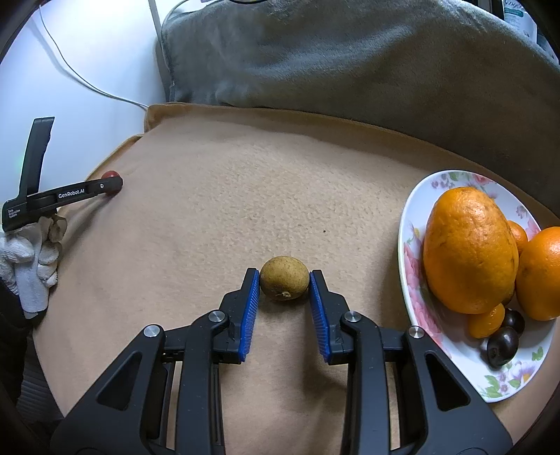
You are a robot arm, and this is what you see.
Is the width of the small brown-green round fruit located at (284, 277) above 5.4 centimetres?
no

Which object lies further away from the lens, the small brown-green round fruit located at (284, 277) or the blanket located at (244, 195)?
My answer is the blanket.

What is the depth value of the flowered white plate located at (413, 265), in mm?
Maybe 103 millimetres.

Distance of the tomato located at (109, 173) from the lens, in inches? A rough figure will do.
Maybe 9 inches.

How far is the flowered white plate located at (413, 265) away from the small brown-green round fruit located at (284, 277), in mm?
They're about 73 millimetres apart.

